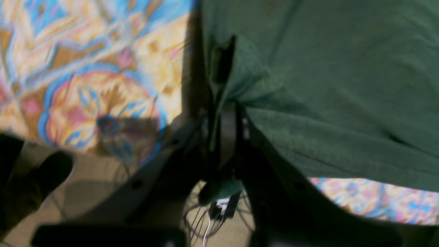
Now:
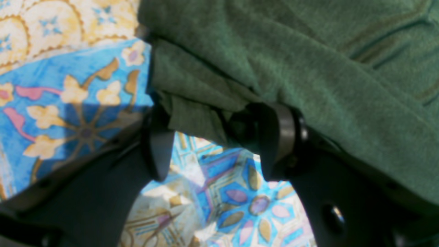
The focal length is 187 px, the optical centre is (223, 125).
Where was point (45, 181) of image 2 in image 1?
on the gripper
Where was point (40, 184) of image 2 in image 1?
on the gripper
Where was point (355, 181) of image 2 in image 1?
on the gripper
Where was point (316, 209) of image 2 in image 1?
on the gripper
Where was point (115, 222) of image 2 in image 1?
on the gripper
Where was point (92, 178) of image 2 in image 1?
on the gripper
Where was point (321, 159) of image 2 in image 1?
on the gripper
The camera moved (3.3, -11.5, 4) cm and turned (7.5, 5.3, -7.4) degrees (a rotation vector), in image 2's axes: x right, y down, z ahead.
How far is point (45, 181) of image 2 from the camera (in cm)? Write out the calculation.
In image 1: it moves with the camera, so can't triangulate
Depth by eye ≈ 5.3 cm
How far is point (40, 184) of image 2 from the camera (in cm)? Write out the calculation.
In image 1: it moves with the camera, so can't triangulate
Depth by eye ≈ 5.2 cm
